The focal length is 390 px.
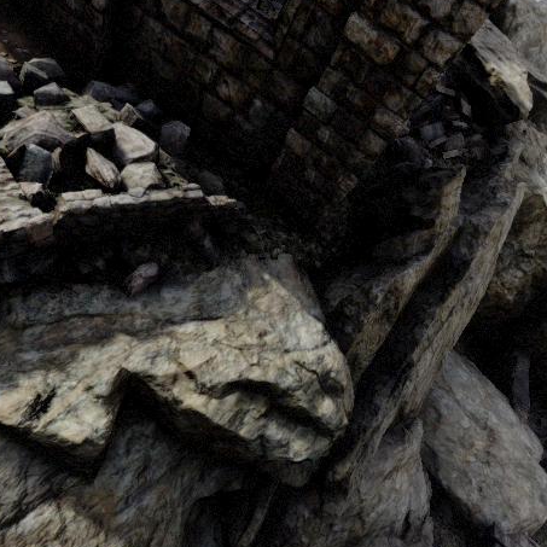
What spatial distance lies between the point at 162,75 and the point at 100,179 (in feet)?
10.2

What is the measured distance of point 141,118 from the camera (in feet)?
19.3

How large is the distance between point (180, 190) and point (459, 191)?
658cm

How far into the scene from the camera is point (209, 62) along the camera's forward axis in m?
6.47

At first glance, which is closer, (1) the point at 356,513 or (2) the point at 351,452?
(2) the point at 351,452

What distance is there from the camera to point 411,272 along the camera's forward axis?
723 cm

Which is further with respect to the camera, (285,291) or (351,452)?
(351,452)

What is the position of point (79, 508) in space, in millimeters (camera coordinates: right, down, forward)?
(-2104, 2544, 3861)

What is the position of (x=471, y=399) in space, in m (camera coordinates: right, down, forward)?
(7.21, 4.68, 14.76)

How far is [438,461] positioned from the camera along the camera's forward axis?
13.3m

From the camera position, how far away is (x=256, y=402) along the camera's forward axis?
5158 mm

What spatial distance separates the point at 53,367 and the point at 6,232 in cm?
151

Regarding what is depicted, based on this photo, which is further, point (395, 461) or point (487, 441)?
point (487, 441)

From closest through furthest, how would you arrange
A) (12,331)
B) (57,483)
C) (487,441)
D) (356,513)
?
(57,483) → (12,331) → (356,513) → (487,441)

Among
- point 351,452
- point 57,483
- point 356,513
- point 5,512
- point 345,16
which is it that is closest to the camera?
point 5,512

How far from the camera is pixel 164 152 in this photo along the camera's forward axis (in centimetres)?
603

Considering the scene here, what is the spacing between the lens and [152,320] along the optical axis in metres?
4.88

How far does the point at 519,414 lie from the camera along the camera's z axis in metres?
16.2

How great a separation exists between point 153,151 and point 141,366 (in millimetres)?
3013

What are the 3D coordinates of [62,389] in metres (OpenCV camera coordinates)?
(-2.28, 1.25, 3.91)

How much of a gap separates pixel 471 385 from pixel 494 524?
4.59 m

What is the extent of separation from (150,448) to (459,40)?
6.13 metres

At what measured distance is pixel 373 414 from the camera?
7.34m
